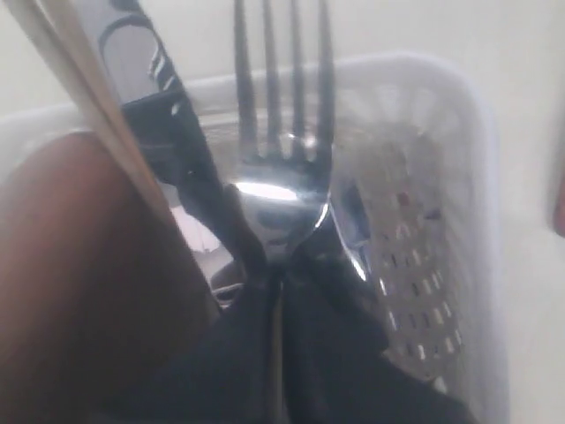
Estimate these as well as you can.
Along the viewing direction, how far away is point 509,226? Roughly 17.7 cm from the viewpoint.
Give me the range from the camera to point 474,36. The camera is 17.2 cm from point 474,36.
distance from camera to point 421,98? Roughly 17.8 cm.
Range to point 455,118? The camera is 17.5 cm from point 455,118.
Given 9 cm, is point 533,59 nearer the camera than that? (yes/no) no
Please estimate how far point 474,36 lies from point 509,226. About 7.7 cm.
